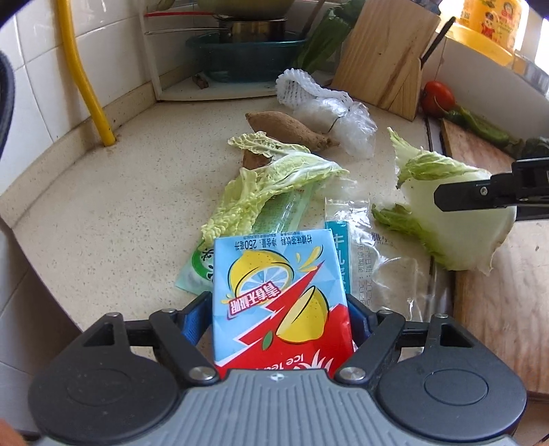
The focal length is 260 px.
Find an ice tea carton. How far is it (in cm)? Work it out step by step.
Position in the image: (279, 298)
Edge pixels: (212, 309), (347, 301)
Size in the image = √((347 - 212)² + (309 - 301)²) = 135 px
Physical size ≈ 6.0 cm
Depth = focal length · physical size / size in the image = 260 · 6.0 / 135 = 11.6 cm
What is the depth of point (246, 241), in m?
0.124
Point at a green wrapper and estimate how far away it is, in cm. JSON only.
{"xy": [195, 271], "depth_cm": 17.3}
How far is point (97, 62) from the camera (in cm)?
22.6
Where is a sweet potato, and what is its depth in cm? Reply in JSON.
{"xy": [288, 128], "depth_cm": 24.2}
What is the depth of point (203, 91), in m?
0.347
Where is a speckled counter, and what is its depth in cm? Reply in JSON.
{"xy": [137, 192], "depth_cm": 22.6}
